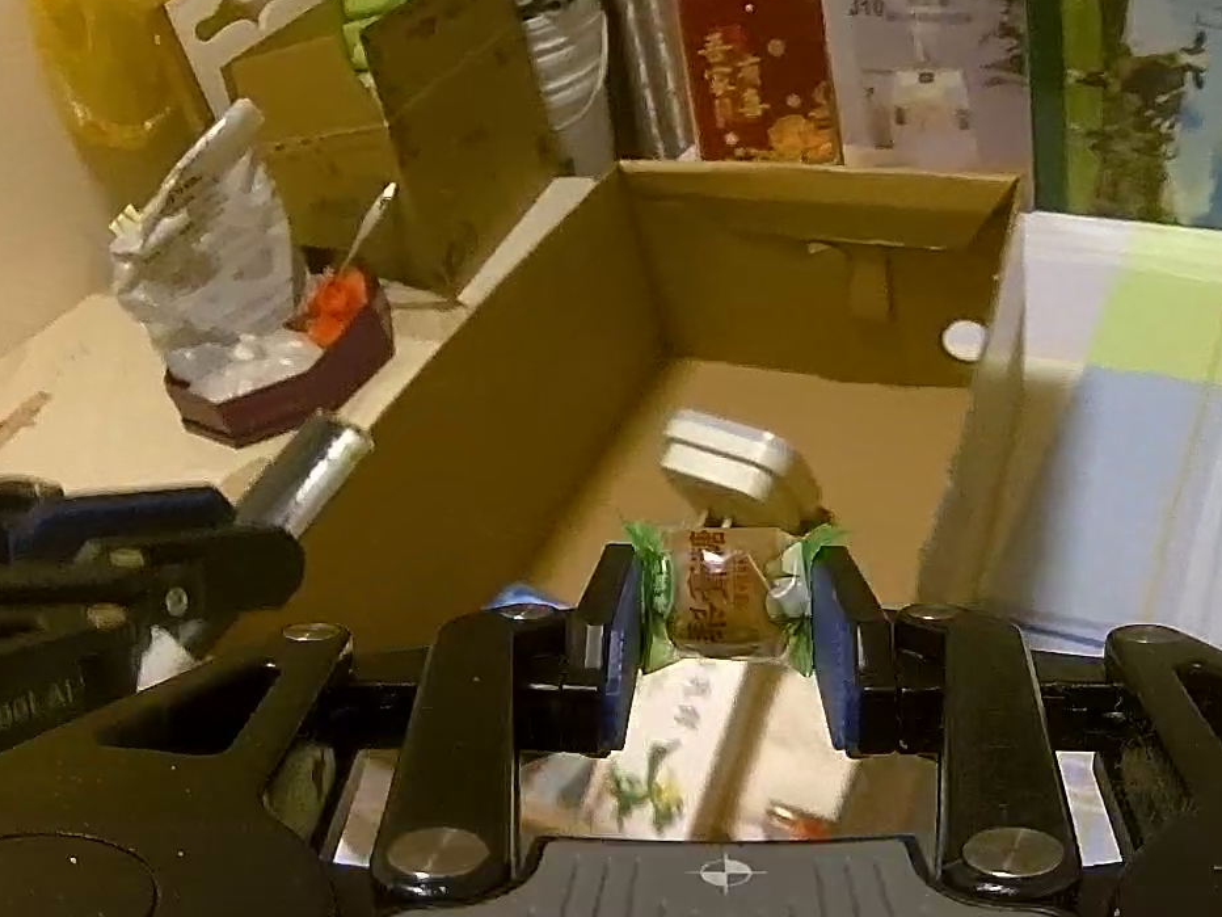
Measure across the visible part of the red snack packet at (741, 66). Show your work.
Real size ≈ 10.0 cm
Endpoints: (687, 74), (826, 55)
Size in pixels = √((826 − 687)² + (74 − 55)²) = 140 px
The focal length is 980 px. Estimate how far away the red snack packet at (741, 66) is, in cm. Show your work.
Distance = focal length × real size ÷ size in pixels = 980 × 10.0 ÷ 140 = 70.0 cm
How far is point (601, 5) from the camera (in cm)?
168.3
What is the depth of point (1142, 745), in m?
0.07
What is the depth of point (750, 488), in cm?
40.8
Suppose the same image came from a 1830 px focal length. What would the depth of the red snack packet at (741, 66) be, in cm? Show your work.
Distance = focal length × real size ÷ size in pixels = 1830 × 10.0 ÷ 140 = 130.7 cm
